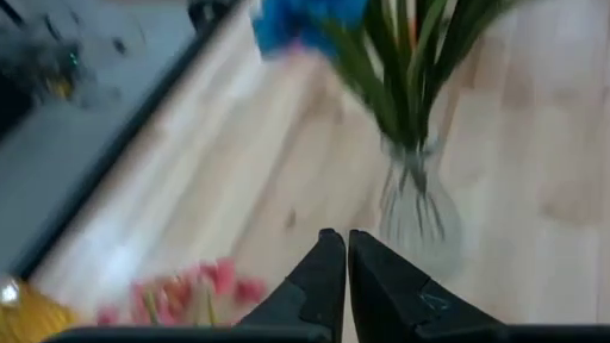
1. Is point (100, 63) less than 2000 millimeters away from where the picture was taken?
No
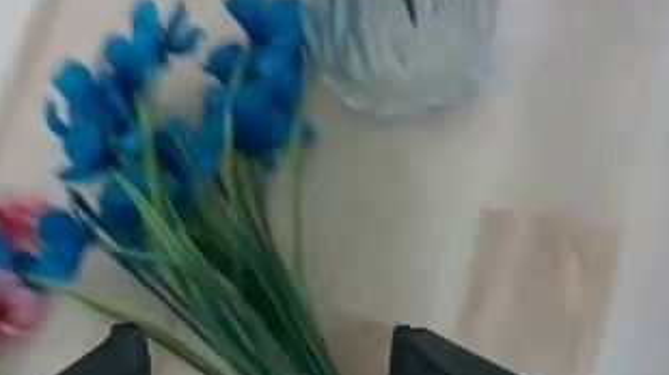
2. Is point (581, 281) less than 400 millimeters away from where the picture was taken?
Yes
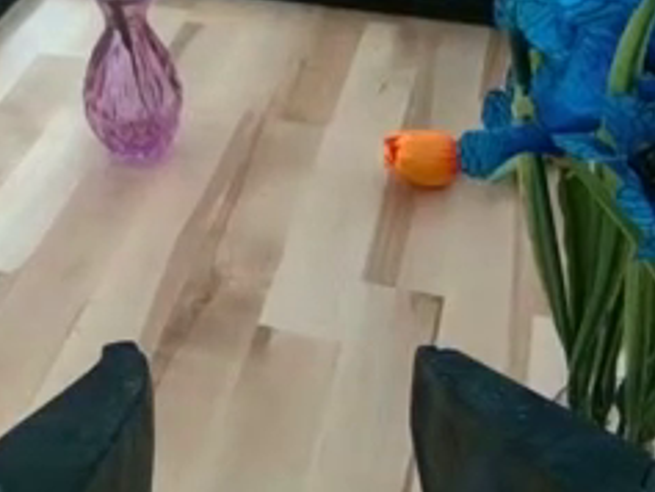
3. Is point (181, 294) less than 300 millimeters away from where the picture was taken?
No
